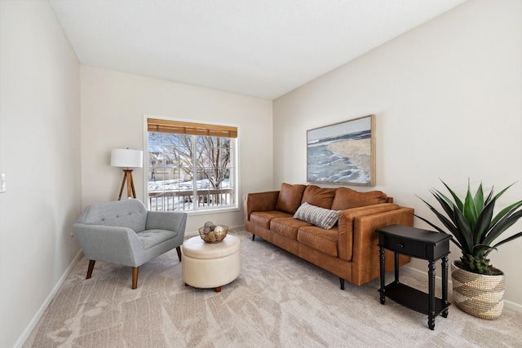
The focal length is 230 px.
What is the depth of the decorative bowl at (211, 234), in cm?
232.7
